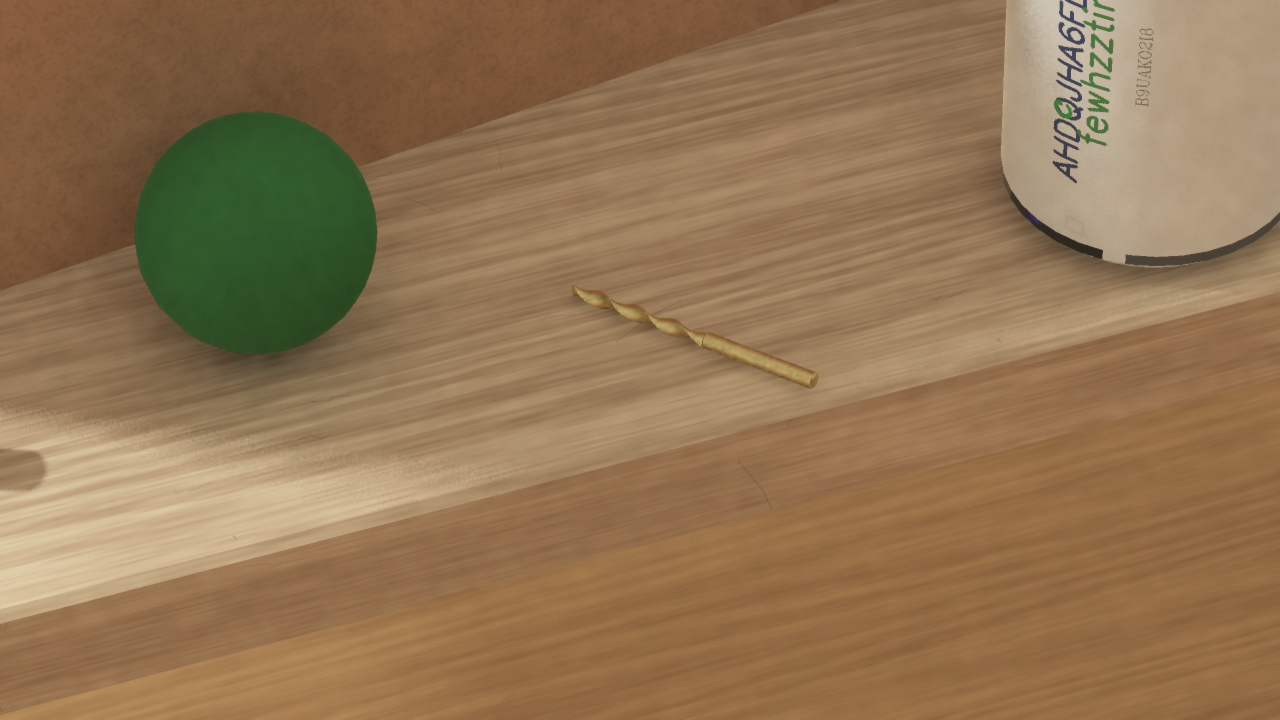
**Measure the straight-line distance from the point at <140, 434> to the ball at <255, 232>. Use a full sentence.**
The distance from the point at <140, 434> to the ball at <255, 232> is 52 millimeters.

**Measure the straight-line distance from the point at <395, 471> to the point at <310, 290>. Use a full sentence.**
The distance from the point at <395, 471> to the point at <310, 290> is 41 millimeters.

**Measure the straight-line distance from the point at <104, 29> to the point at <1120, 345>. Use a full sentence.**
The distance from the point at <104, 29> to the point at <1120, 345> is 224 millimeters.

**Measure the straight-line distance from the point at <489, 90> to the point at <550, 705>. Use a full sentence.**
The distance from the point at <489, 90> to the point at <550, 705> is 1098 millimeters.

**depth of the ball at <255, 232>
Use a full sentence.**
From where the picture was taken, the ball at <255, 232> is about 883 millimeters away.

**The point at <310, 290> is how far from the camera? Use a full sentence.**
The point at <310, 290> lies at roughly 890 millimeters from the camera.

